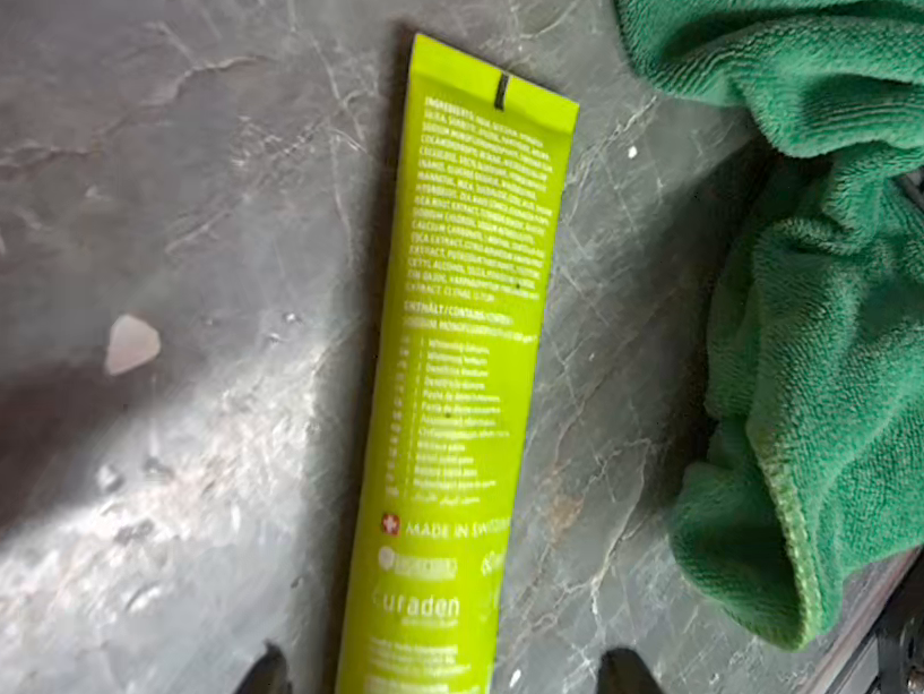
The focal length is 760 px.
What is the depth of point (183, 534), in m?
0.131
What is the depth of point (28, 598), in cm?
11.6
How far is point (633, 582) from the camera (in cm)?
21.7
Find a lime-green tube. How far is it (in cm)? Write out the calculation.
Location: (488, 129)
Edges: (364, 479), (513, 496)
Size in the image = sqrt((513 - 364)^2 + (496 - 479)^2) = 150 px
True size: about 3.0 cm
Distance from the camera = focal length * true size / size in the image = 760 * 3.0 / 150 = 15.2 cm
